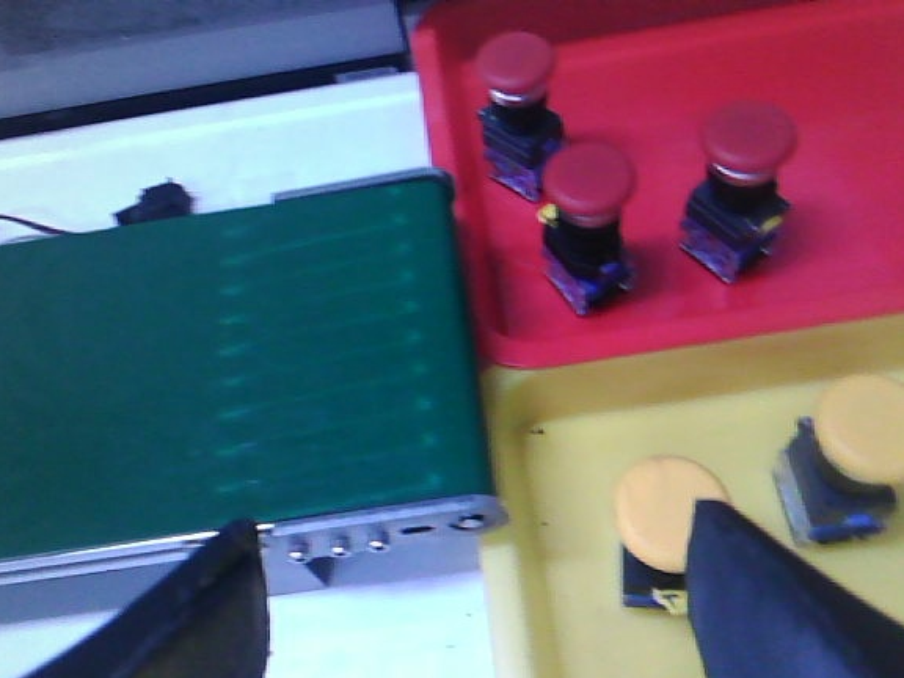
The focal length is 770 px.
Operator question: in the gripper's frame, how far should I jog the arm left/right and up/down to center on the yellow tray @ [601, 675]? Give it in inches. Right by 1.9in, down by 5.7in
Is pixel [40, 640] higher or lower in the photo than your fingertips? Lower
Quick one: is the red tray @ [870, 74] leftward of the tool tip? No
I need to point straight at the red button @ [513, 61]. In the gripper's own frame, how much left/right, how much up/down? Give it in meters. Right by 0.017m, up by 0.073m
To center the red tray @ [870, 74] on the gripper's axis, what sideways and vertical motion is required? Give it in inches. Right by 8.6in, up by 2.6in
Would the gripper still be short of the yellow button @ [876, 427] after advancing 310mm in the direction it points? No
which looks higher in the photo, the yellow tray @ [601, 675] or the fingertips The fingertips
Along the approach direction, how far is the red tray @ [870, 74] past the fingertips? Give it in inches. About 14.3in
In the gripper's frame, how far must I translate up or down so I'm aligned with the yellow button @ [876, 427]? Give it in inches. Down by 1.5in
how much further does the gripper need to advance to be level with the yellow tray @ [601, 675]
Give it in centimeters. About 13.7cm
